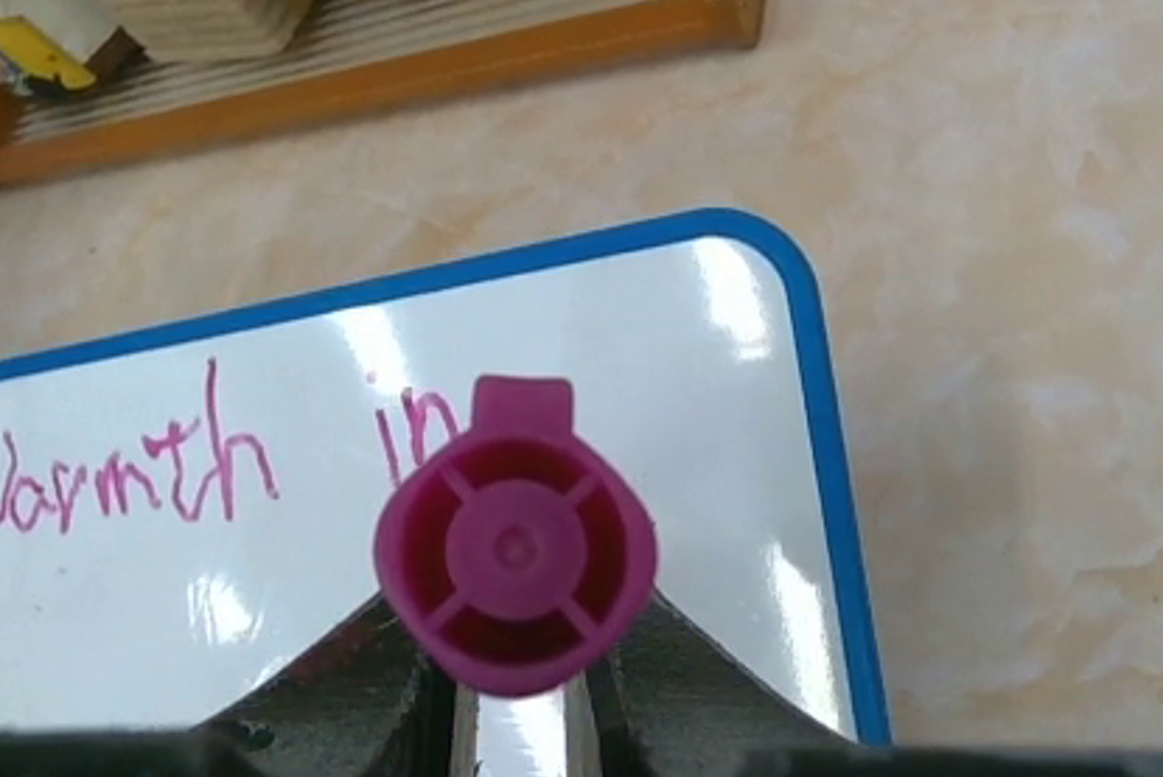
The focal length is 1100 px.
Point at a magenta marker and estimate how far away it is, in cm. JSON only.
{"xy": [517, 548], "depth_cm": 7.1}
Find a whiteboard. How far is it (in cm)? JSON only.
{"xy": [99, 534], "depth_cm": 29.0}
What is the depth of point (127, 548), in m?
0.29
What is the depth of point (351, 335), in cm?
25.8
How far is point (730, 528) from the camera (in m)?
0.22
